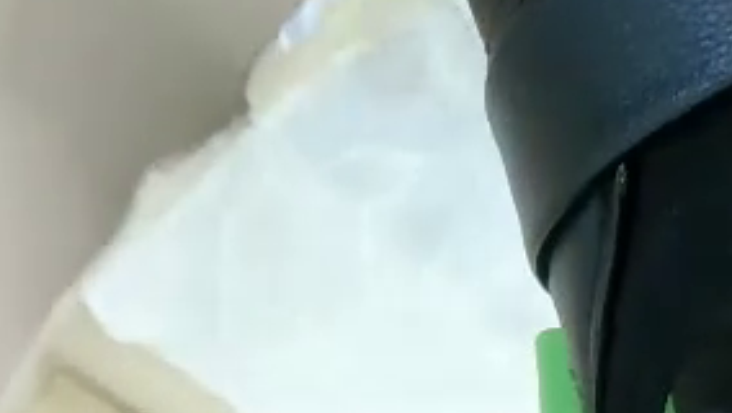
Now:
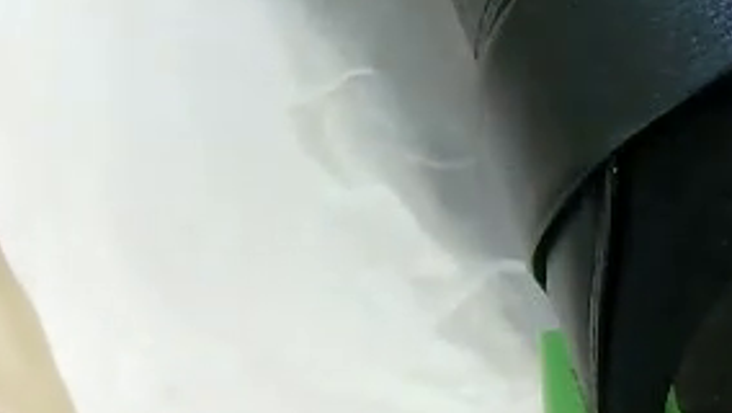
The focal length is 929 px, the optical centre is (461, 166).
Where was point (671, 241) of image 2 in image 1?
on the gripper
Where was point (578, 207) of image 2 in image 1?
on the gripper
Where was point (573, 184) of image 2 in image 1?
on the gripper
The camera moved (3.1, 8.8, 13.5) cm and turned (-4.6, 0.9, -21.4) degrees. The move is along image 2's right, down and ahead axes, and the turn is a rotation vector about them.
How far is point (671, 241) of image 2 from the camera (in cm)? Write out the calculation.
Same point in image 1: it moves with the camera, so can't triangulate
Depth by eye: about 9.3 cm
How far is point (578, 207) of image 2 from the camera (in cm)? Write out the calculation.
Same point in image 1: it moves with the camera, so can't triangulate
Depth by eye: about 10.0 cm
